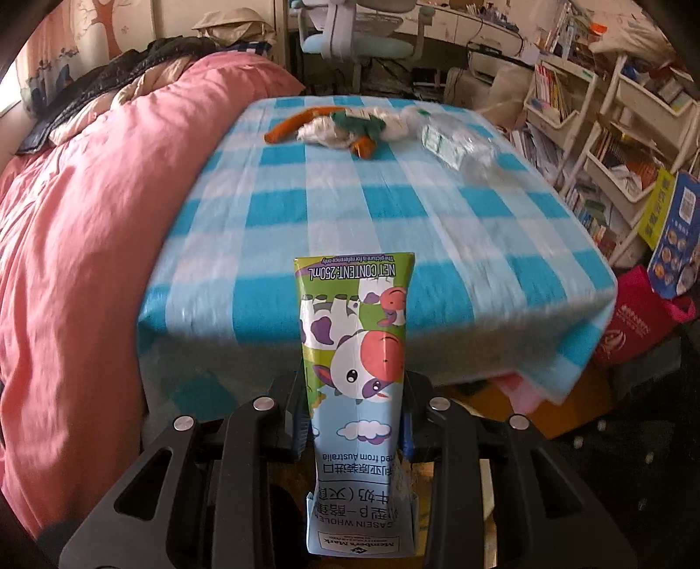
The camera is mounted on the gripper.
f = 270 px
Query: Do you think the point at [480, 432] or the point at [470, 85] is closer to the camera?
Result: The point at [480, 432].
Query: What's the camera depth reading for the point at [515, 356]?
Result: 26.0 centimeters.
Query: Camera distance of the point at [386, 410]?
Result: 7.4 centimeters.
Query: Which is the far one, the point at [540, 338] or the point at [361, 441]?
Result: The point at [540, 338].
Query: Guess how far the point at [244, 114] is from the lens.
Result: 38.6 centimeters.
